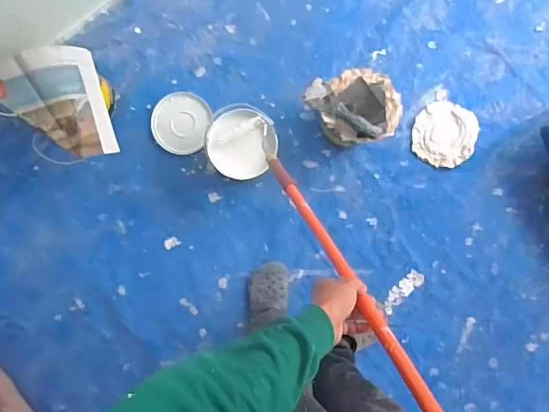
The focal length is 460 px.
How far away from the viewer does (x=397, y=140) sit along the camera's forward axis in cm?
131.3

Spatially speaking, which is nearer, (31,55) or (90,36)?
(31,55)

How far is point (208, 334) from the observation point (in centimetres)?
131.3

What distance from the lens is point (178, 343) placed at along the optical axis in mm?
1327

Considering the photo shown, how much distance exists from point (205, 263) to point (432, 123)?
0.750 metres

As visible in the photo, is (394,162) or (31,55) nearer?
(31,55)

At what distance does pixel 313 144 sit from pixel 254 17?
0.396m

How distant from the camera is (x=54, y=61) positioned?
1080 millimetres

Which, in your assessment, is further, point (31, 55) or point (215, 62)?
point (215, 62)

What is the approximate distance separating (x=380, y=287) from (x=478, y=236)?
0.313 meters

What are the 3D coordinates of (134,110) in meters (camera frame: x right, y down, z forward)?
(-0.395, -0.269, 1.299)

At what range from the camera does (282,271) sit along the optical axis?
1.274 metres

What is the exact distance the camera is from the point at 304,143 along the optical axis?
1.323 m

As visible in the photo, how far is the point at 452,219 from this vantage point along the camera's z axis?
1.320 meters

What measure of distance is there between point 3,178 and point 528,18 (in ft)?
5.146

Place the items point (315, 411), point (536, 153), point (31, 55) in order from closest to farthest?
point (315, 411), point (31, 55), point (536, 153)

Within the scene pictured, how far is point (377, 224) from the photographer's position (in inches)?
52.33

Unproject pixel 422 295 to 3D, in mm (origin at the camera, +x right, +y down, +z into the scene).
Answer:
(425, 255, 1321)

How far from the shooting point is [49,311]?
1.329m

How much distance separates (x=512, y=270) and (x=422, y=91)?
57.7 centimetres

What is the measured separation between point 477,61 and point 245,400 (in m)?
1.230

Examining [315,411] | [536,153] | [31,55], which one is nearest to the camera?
[315,411]

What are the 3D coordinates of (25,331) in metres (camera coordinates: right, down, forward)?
(-0.710, 0.359, 1.316)
